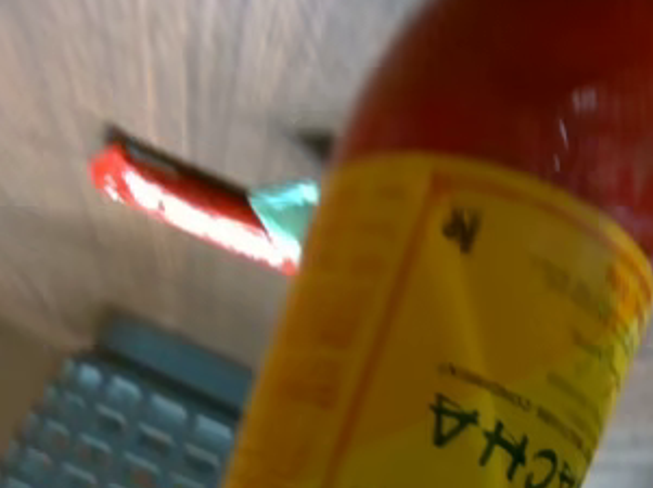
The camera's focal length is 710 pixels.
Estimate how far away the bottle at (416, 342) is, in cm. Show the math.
True span ≈ 4.9 cm
Endpoints: (288, 298), (608, 409)
Span in the image = √((608 − 288)² + (409 − 298)²) = 339 px
Distance from the camera = focal length × true span / span in the image = 710 × 4.9 / 339 = 10.3 cm
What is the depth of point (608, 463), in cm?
37.8
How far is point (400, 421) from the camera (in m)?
0.091
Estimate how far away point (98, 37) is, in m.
0.199
